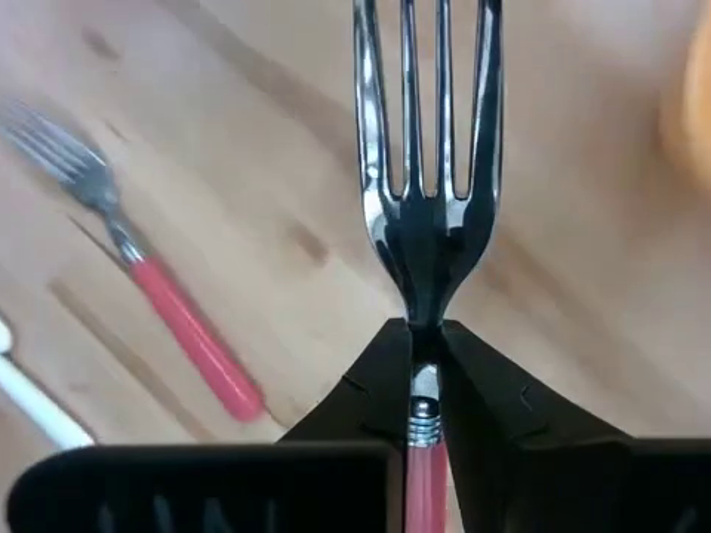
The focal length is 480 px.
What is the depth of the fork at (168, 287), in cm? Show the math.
Real size: about 20.6 cm
Edge pixels: (17, 101), (263, 404)
Size in the image = sqrt((263 - 17)^2 + (404 - 101)^2) = 390 px
Distance = focal length * real size / size in the image = 480 * 20.6 / 390 = 25.4 cm
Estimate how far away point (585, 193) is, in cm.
18.8
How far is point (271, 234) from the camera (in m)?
0.225
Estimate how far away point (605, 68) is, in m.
0.180
